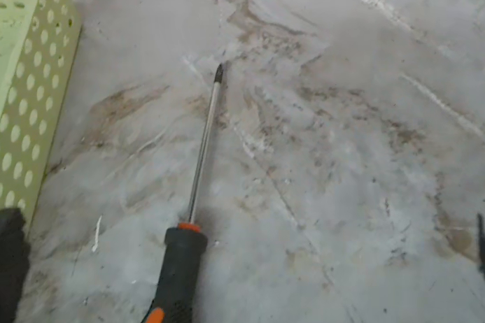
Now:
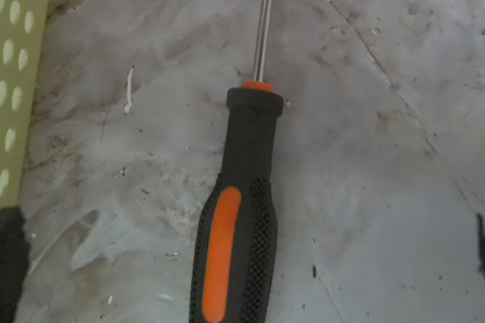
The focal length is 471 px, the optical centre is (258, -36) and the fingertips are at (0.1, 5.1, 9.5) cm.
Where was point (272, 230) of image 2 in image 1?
out of view
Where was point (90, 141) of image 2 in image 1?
[64, 276]
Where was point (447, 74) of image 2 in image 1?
[344, 216]
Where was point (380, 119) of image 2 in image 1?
[288, 255]
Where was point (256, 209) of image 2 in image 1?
out of view
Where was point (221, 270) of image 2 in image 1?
out of view
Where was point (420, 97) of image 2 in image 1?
[321, 236]
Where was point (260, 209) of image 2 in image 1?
out of view
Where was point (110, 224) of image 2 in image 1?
out of view
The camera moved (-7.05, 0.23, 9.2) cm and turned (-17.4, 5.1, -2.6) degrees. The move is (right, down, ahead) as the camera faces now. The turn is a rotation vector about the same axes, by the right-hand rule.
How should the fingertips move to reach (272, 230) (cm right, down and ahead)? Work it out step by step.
In image 1: out of view, so can't triangulate
Estimated depth ~ 17.9 cm
Right of the camera ~ 0.5 cm
Down from the camera ~ 9.4 cm
From the fingertips = (right, down, depth) - fingertips = (0.5, 9.4, 17.9) - (0.1, 5.1, 9.5) = (0.4, 4.3, 8.4) cm
Between the fingers? no
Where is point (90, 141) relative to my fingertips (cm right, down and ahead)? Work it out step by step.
In image 1: (64, 276)
Lens distortion: small
Without the rotation = (64, 276) rotated by (17.4, -5.1, 2.6) degrees = (33, 99)
Parallax in x = 33 - 90 = -57 px
Pixels from centre = 33 - 258 = -225 px
Depth = (focal length * move right - pixels from centre * move ahead) / parallax = (471 * (-7.05) - (-225) * 9.2) / (-57) = (-3320.55 - (-2070)) / (-57) = -1250.55 / (-57) = 21.9 cm
Right of the camera ~ -7.8 cm
Down from the camera ~ 7.7 cm
From the fingertips = (right, down, depth) - fingertips = (-7.8, 7.7, 21.9) - (0.1, 5.1, 9.5) = (-7.9, 2.6, 12.4) cm
Between the fingers? no
